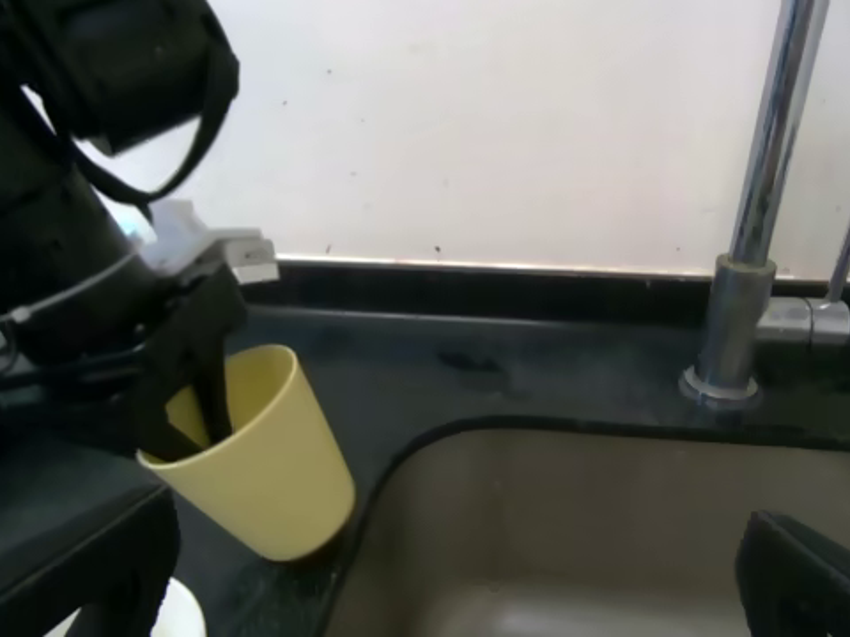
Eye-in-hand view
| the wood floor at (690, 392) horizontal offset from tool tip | wood floor not visible |
